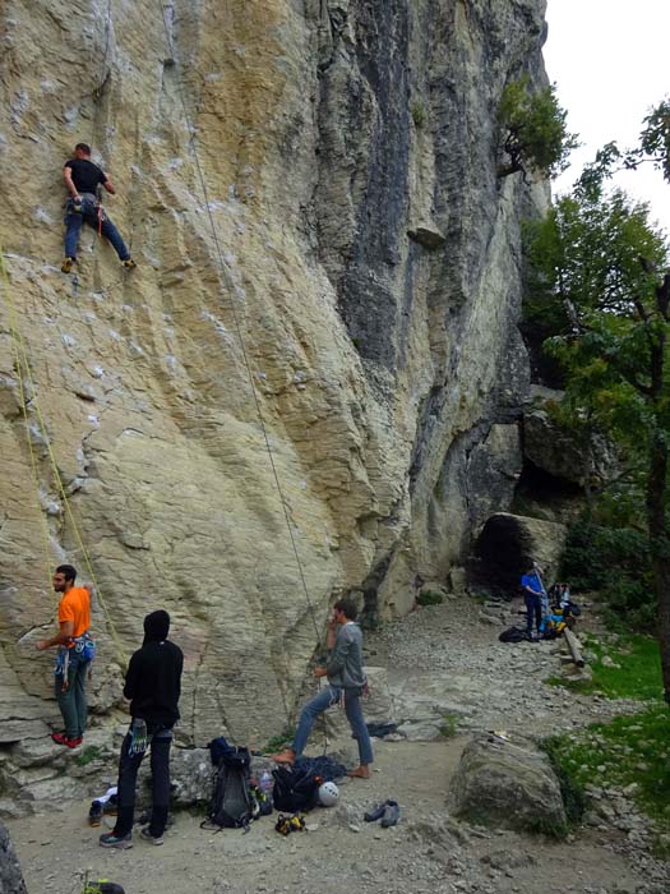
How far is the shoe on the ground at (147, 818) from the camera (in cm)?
577.9
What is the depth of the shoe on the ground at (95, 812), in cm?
569.1
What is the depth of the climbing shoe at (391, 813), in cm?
608.6
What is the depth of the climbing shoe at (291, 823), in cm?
576.6
